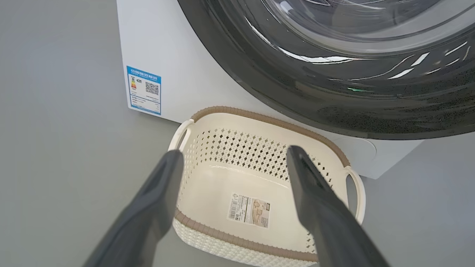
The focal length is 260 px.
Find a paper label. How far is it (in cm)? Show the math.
Location: (249, 209)
Edges: (230, 206), (269, 215)
Size in pixels = √((269 − 230)² + (215 − 206)²) = 40 px
True size ≈ 7.5 cm
Depth = focal length × true size ÷ size in pixels = 260 × 7.5 ÷ 40 = 48.8 cm
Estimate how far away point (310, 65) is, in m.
0.367
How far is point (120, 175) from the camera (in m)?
0.474
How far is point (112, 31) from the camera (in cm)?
75.1
